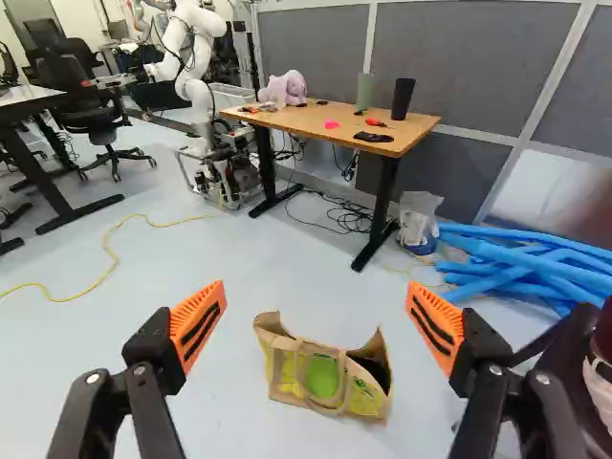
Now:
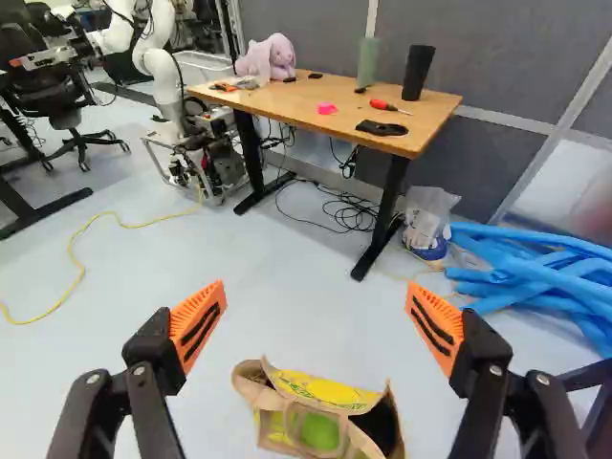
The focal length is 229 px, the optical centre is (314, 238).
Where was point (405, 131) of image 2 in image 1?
[392, 139]
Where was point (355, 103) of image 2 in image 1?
[353, 121]
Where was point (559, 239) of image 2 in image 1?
[533, 235]
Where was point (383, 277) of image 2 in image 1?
[380, 270]
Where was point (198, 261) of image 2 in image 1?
[217, 254]
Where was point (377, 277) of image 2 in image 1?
[374, 270]
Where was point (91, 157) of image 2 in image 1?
[122, 170]
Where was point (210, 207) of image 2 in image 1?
[229, 210]
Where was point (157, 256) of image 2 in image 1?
[181, 250]
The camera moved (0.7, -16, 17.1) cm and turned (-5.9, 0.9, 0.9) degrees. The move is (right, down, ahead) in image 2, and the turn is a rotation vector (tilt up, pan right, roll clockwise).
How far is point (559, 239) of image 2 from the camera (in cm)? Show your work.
In image 1: (533, 235)
Lens distortion: too large to triangulate
Depth ~ 100.7 cm
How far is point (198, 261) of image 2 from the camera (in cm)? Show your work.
In image 1: (217, 254)
Lens distortion: small
Without the rotation = (217, 254) rotated by (5.9, -0.9, -0.9) degrees = (213, 232)
Shift in y = 232 - 261 = -29 px
Pixels from centre = 232 - 238 = -6 px
Depth = (focal length * move down - pixels from centre * move ahead) / shift = (229 * (-16) - (-6) * 17.1) / (-29) = (-3664 - (-102.6)) / (-29) = -3561.4 / (-29) = 122.8 cm
